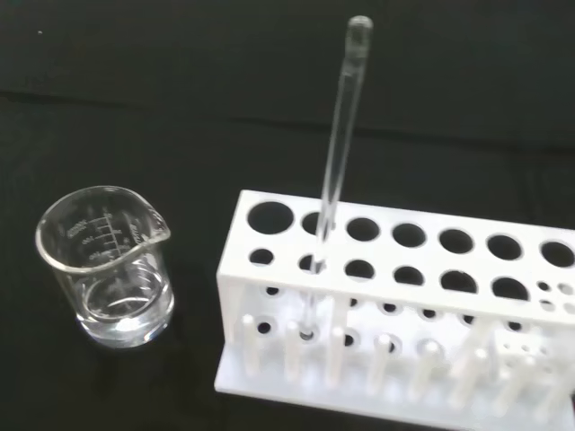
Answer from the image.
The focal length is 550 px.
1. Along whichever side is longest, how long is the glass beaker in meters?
0.113
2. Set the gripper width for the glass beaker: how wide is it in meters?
0.071
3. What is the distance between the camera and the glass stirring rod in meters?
0.201
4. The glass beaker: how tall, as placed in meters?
0.099
